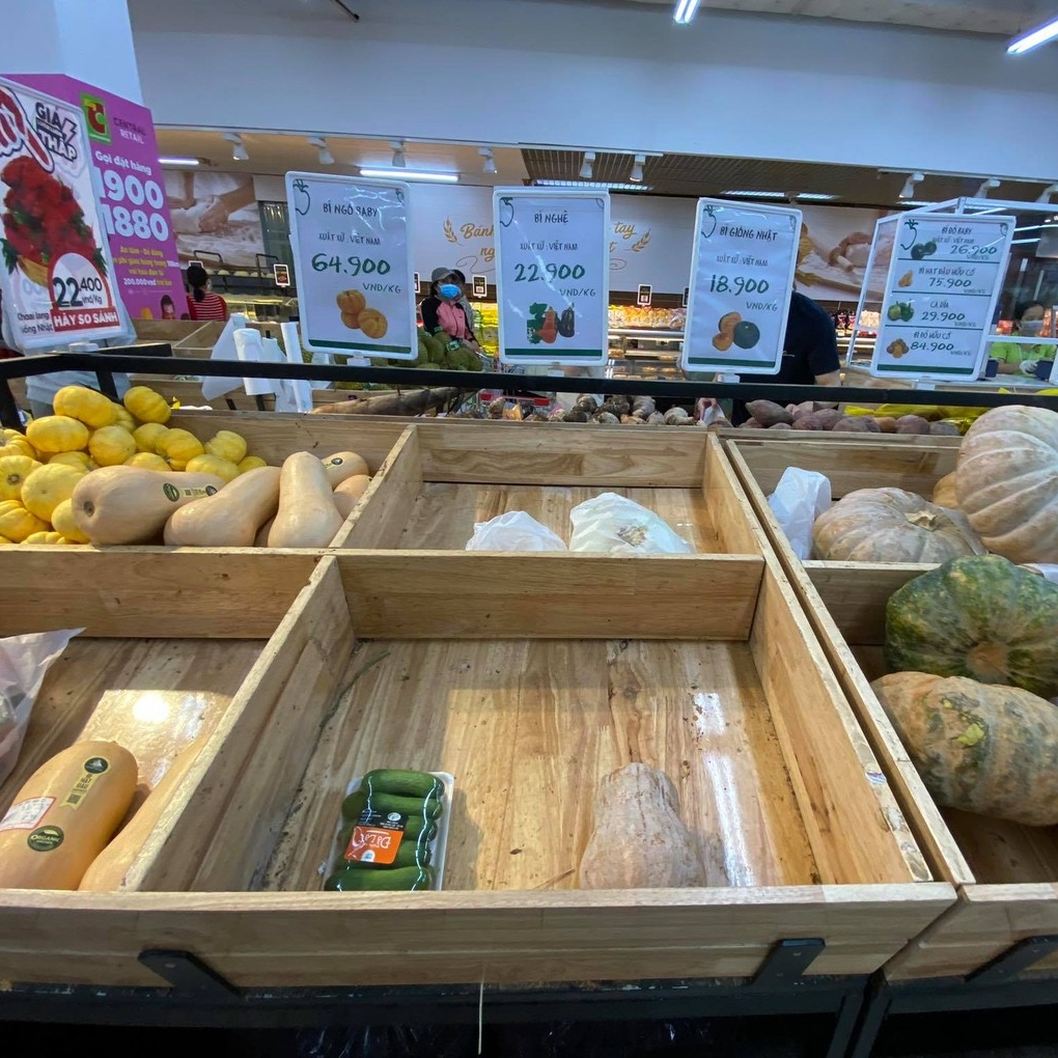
Edge to edge, the white price sign card located at (352, 266) spans 18.9 cm.
The real width of the cucumber in plastic tray located at (391, 833) is roughly 12.4 cm.
Relative to the camera, the green-striped pumpkin located at (987, 627) sits at a depth of 82.7 cm.
Along its longest axis, the white price sign card located at (352, 266) measures 29.0 cm.
